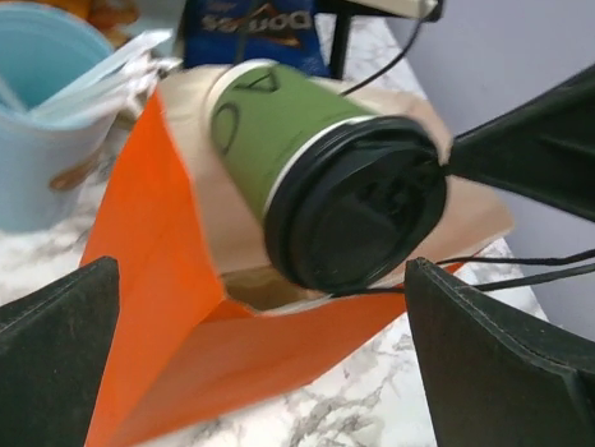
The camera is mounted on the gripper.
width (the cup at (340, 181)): 8 cm
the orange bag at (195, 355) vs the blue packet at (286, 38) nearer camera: the orange bag
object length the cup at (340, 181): 11 cm
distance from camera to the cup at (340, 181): 19 cm
